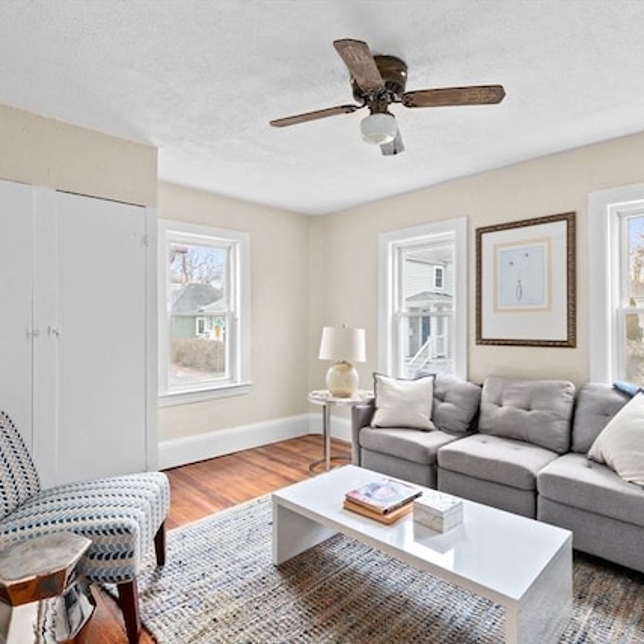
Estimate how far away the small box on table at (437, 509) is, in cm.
193.3
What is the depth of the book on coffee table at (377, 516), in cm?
202.9
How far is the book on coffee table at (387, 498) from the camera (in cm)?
213.7
